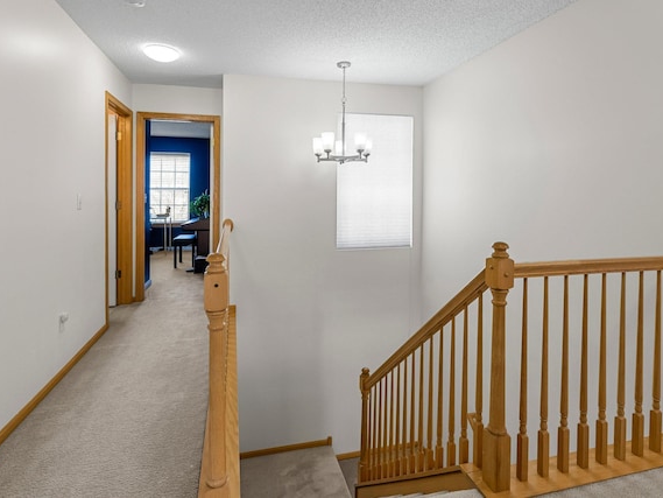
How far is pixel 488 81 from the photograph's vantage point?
3.76m

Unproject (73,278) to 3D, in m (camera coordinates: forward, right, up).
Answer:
(3.14, -1.92, -0.22)

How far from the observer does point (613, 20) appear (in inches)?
101

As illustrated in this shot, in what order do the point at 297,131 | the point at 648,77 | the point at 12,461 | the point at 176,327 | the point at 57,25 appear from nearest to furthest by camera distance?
the point at 12,461, the point at 648,77, the point at 57,25, the point at 176,327, the point at 297,131

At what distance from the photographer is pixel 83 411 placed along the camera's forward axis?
2.45m

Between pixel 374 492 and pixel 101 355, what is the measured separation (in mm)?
2267

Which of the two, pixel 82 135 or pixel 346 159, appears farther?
pixel 346 159

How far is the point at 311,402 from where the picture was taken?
16.1ft

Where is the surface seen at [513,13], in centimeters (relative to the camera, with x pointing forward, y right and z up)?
(298, 126, 164)

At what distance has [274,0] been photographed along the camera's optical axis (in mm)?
2789

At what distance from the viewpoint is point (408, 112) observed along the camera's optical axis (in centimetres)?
499

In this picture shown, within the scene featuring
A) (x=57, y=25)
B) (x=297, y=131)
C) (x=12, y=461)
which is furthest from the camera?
(x=297, y=131)

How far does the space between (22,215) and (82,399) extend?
1153mm

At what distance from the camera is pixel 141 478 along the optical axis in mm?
1871

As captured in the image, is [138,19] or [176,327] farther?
[176,327]

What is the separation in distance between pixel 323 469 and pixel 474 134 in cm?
374

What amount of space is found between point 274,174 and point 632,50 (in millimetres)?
3198

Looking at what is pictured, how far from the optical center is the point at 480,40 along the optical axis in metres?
3.48

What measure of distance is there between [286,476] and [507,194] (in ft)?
11.6

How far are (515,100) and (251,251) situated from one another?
2.89m

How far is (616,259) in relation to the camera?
1.93m

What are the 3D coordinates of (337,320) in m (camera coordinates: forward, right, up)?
(4.92, 0.06, -0.82)
